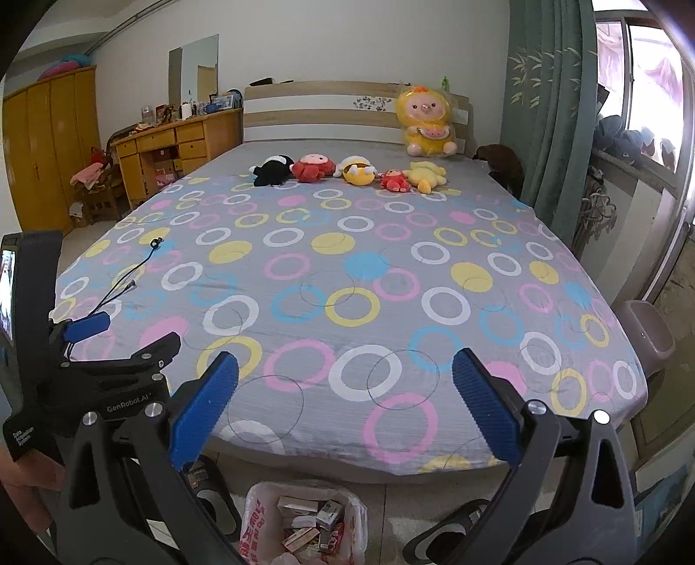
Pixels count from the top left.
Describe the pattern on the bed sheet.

Colourful rings and dots

camera to the point at x=177, y=304 distance pls
(in millimetres)

478 millimetres.

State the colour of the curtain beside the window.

The curtain is a greyish green.

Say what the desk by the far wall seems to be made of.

The desk seems to be made of wood.

Measure how far the large yellow plush at x=428, y=124 and the point at x=450, y=422 are from each other. (in millimetres)

1699 millimetres.

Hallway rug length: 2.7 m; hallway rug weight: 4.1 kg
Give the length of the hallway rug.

2.7 m

How far off is the large yellow plush at x=428, y=124 from whoever took this picture in millimetres?

1459 millimetres.

Where along the depth axis is the point at x=377, y=470, counting from the camera in millimetres?

290 millimetres.

